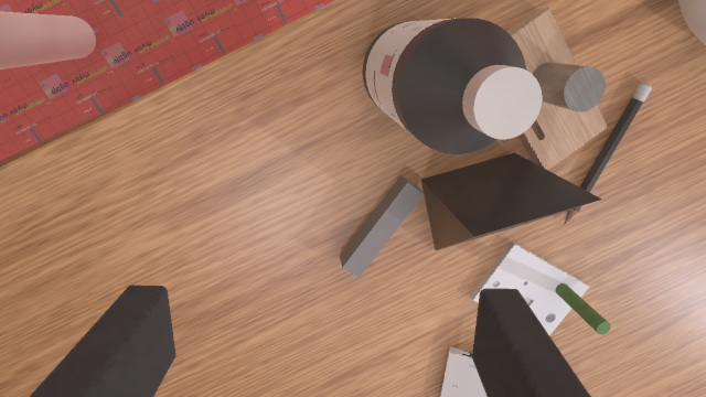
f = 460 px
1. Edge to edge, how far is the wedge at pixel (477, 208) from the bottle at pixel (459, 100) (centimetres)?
5
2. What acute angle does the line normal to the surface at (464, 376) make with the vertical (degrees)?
28
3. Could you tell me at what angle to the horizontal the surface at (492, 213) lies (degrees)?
90
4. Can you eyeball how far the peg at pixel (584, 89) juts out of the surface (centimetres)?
5
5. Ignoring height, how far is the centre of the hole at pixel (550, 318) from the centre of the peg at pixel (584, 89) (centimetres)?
22
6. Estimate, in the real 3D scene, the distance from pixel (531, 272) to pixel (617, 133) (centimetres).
14
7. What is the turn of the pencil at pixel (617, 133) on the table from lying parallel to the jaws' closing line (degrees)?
68
